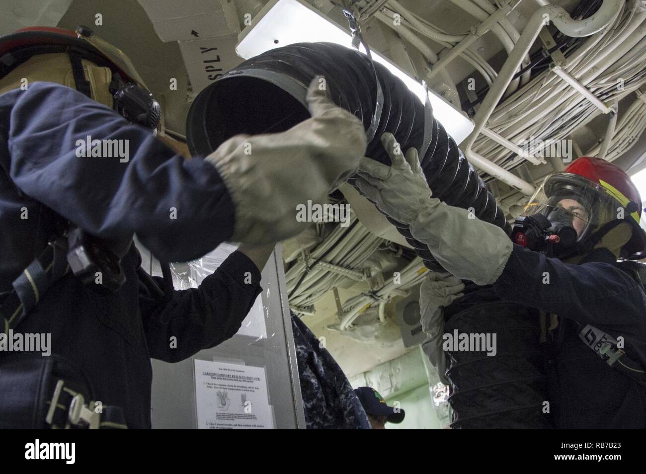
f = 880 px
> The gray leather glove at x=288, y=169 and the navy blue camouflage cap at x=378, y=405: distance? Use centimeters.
202
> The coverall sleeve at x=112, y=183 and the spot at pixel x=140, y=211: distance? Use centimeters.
8
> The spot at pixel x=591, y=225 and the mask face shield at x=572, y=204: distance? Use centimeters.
10
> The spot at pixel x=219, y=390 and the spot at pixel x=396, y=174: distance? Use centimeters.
68
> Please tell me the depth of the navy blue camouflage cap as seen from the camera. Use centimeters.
319
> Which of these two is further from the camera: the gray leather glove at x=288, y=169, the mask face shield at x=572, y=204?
mask face shield
